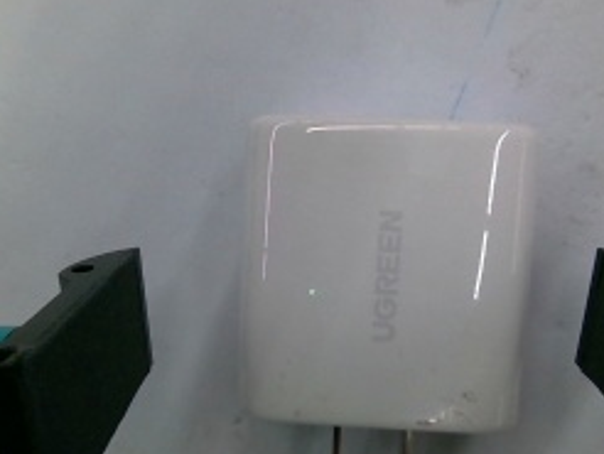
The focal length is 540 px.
Determine the physical width of the white UGREEN charger. Round it. Spell it out.
=> four centimetres
what depth is the white UGREEN charger at
Round it. Spell it out.
=> eight centimetres
